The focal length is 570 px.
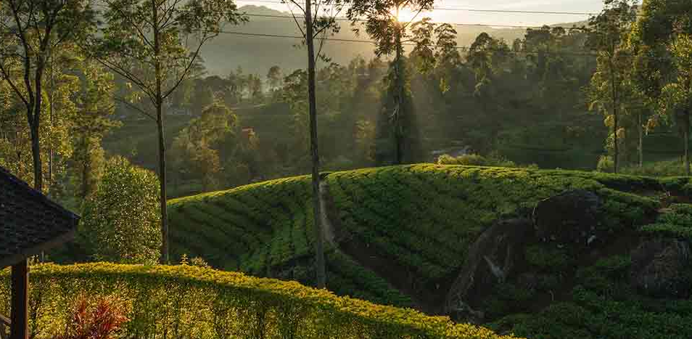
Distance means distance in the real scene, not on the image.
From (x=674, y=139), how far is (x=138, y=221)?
48.2 meters

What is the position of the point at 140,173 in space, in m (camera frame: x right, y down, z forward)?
(-8.86, 0.22, 27.03)

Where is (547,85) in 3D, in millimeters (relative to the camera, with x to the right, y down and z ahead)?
(26086, -10795, 69823)

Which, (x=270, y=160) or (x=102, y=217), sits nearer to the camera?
(x=102, y=217)

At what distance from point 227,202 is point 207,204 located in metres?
1.51

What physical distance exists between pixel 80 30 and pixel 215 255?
12.7m

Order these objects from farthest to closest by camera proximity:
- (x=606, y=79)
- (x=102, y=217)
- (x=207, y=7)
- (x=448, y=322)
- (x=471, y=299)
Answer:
(x=606, y=79), (x=102, y=217), (x=207, y=7), (x=471, y=299), (x=448, y=322)

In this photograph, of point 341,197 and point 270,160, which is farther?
point 270,160

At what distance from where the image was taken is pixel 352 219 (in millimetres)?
26386

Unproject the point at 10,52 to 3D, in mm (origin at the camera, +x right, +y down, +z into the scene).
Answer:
(-13018, -4617, 25049)

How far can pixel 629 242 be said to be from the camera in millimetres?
16350

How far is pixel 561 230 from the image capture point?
17.6 metres

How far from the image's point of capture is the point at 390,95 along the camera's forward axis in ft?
138

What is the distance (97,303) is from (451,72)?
57804mm

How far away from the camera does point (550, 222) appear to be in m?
17.9

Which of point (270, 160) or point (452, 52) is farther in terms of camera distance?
point (270, 160)

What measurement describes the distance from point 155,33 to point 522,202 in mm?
14763

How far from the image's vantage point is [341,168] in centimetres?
6007

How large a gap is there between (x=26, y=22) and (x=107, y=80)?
3767 millimetres

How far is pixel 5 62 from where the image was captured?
2875 centimetres

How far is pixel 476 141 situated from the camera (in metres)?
62.6

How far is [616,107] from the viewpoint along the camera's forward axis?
33.0m

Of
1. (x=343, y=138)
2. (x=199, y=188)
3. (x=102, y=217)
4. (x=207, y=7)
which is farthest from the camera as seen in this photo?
(x=343, y=138)
